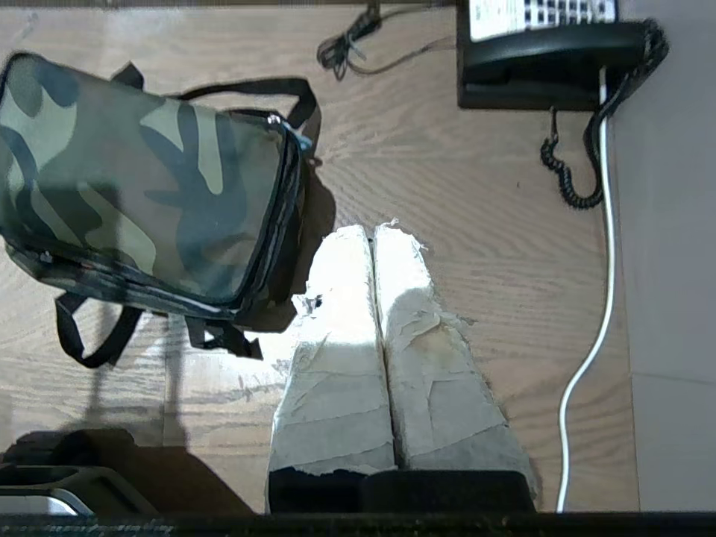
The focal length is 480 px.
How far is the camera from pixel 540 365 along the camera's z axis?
2.072 ft

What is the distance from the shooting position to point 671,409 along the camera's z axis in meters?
0.560

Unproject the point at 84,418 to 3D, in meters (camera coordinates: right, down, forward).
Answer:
(-0.357, 0.195, 0.601)

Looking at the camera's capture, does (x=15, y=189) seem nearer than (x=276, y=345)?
Yes

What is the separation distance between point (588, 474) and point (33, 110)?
2.488 ft

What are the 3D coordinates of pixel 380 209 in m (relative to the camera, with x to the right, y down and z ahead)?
(0.029, -0.079, 0.657)

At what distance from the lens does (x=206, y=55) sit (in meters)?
0.673

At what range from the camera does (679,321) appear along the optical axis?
0.549m

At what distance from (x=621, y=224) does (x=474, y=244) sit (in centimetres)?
19.4

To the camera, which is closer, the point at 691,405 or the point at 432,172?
the point at 691,405

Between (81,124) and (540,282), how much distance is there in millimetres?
570

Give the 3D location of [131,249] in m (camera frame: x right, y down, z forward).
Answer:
(-0.223, -0.019, 0.459)

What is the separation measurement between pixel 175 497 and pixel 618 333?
60.7cm

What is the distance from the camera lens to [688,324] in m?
0.534

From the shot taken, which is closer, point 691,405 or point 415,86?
point 691,405

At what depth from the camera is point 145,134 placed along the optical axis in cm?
45.5

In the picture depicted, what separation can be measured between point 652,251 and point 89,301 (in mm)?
715

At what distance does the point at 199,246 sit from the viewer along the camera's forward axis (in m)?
0.463

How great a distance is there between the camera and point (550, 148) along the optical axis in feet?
2.200

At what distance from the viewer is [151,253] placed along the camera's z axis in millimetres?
459

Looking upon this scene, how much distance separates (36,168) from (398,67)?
47.6 cm
